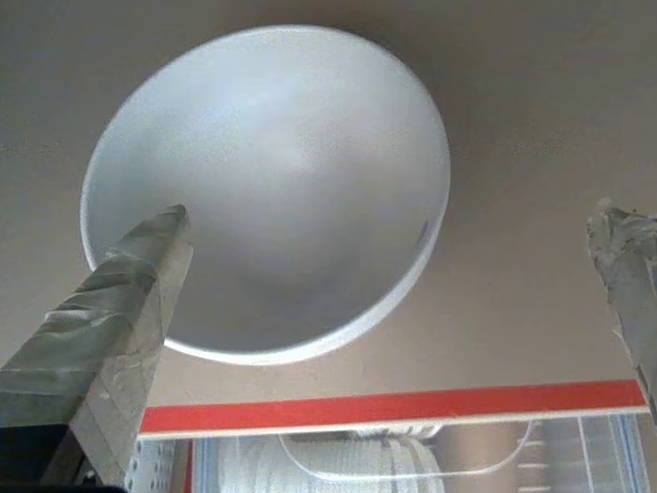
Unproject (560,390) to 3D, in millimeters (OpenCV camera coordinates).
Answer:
(83, 52, 192)

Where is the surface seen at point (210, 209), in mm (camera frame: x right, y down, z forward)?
(-46, -14, 219)

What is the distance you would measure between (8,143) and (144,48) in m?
0.085

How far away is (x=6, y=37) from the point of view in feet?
1.042

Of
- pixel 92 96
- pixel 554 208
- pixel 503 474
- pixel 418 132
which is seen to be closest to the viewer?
pixel 418 132

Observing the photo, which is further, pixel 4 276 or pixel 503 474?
pixel 503 474

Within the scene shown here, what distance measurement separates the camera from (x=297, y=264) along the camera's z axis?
0.218m

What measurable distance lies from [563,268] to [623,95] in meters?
0.092

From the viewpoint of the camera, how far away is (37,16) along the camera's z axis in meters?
0.320

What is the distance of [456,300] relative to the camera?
0.218m

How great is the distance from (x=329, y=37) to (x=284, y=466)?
0.297 meters

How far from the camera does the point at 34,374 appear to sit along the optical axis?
0.262ft

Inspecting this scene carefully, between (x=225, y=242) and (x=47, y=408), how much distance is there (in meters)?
0.144

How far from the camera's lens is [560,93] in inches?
9.86

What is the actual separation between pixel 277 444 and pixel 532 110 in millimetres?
284

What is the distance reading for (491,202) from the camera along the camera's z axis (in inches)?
9.19

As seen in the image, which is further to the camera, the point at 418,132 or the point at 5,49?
the point at 5,49

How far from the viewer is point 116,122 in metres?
0.200

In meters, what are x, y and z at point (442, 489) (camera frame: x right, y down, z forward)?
(0.079, 0.167, 0.375)

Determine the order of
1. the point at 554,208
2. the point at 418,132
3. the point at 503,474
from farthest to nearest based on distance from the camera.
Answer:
the point at 503,474, the point at 554,208, the point at 418,132

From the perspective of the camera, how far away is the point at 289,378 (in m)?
0.215

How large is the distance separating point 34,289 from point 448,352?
18.3 centimetres

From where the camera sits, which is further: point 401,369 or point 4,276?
point 4,276
